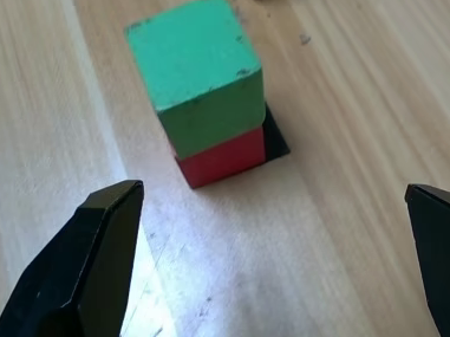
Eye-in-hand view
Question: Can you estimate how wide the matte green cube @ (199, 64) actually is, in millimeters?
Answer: 41 mm

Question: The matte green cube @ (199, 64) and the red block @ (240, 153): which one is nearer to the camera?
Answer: the matte green cube

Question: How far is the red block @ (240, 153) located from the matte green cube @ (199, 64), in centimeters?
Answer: 5.6 cm

